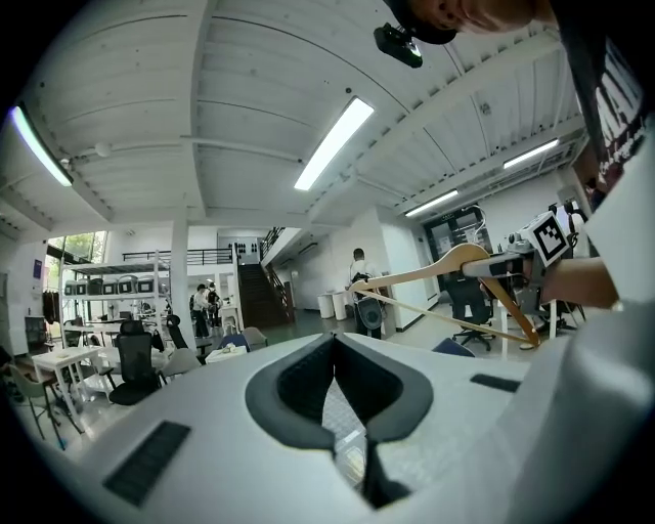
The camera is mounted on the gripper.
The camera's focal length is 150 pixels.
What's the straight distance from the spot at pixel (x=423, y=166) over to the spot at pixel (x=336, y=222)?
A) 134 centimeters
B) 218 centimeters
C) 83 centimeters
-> B) 218 centimeters
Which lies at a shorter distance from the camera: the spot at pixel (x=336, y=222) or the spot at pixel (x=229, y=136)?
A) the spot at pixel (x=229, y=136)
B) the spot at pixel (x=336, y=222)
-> A) the spot at pixel (x=229, y=136)
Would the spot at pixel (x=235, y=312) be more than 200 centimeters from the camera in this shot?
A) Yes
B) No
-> A) Yes
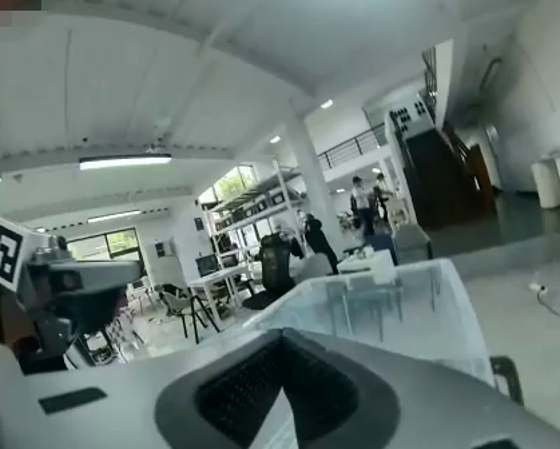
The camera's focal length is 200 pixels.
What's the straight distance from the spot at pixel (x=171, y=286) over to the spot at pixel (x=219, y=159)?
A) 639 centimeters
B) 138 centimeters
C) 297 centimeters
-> C) 297 centimeters
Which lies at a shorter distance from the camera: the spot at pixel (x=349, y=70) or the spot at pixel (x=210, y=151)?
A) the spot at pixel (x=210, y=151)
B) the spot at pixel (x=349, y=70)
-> B) the spot at pixel (x=349, y=70)
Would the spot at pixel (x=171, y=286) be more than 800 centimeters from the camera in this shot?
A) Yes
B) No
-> B) No
